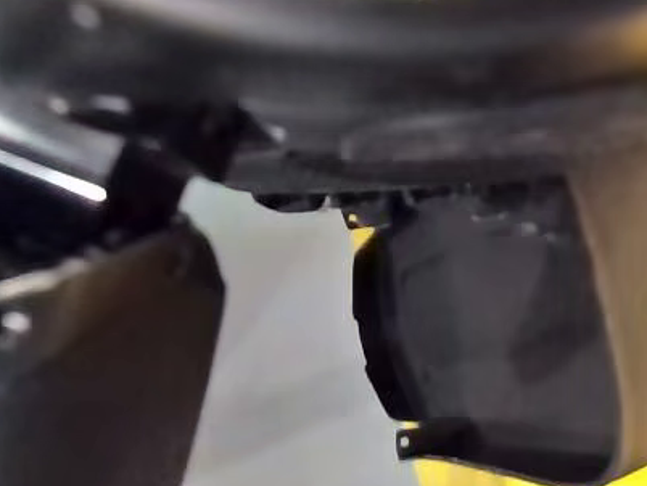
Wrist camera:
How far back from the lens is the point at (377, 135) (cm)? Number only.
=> 6.1
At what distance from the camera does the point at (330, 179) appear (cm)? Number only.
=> 7.8
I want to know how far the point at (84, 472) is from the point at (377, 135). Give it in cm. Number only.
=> 5.2
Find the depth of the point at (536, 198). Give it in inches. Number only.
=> 5.5
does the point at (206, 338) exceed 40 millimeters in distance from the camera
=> yes
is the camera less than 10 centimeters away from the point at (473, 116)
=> yes
